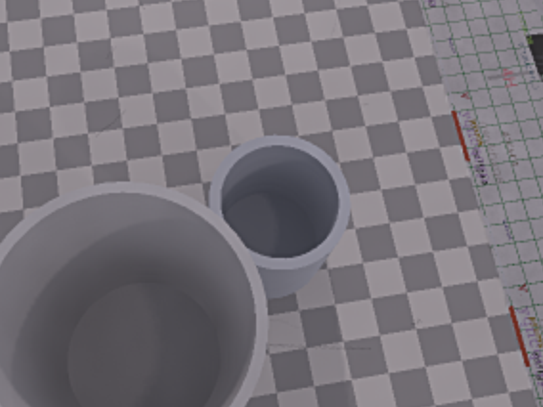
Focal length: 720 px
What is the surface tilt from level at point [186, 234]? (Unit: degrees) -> 86 degrees
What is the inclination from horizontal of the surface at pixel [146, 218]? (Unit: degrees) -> 86 degrees
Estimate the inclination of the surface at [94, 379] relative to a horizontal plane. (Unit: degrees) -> 0 degrees
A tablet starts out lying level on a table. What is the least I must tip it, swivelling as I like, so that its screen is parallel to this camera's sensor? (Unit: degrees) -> 19 degrees
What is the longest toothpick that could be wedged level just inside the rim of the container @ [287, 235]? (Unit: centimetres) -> 5.0 centimeters
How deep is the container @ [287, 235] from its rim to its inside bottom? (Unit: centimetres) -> 6.3 centimeters
